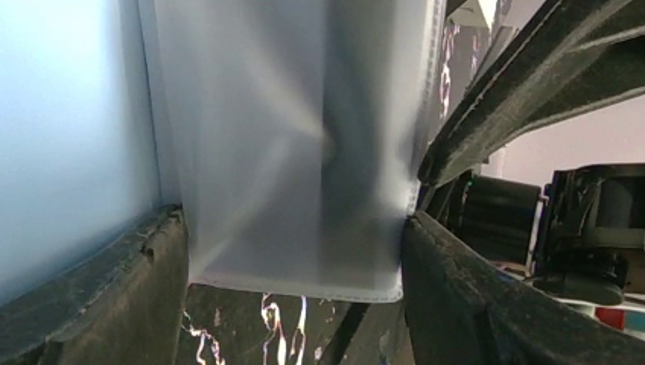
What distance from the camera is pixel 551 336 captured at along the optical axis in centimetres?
8.0

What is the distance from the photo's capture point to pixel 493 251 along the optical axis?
474 millimetres

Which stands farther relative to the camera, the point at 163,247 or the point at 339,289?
the point at 339,289

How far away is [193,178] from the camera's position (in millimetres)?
142

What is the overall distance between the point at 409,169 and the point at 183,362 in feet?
0.287

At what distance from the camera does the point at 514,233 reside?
46.8cm

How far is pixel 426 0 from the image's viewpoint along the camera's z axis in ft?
0.380

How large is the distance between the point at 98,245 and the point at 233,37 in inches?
1.89

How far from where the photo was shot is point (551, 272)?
1.485 feet

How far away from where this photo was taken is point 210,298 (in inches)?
7.34

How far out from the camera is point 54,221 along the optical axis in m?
0.114

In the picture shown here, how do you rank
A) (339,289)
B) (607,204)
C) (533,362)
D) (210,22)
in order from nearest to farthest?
1. (533,362)
2. (210,22)
3. (339,289)
4. (607,204)

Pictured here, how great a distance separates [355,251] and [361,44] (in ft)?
0.157

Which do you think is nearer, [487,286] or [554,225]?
[487,286]

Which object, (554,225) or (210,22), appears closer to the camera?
(210,22)

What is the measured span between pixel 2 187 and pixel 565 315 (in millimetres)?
85

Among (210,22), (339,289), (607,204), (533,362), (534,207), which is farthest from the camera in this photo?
(534,207)

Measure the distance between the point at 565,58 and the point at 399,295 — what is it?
6.3cm

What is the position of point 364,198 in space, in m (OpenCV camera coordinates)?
(0.009, 0.003, 0.140)

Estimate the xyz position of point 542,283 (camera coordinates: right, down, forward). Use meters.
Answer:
(0.149, 0.068, 0.457)

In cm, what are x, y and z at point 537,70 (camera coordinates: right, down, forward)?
(4.1, -2.1, 12.5)

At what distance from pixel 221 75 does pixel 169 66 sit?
0.011 m

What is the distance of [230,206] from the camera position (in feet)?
0.476
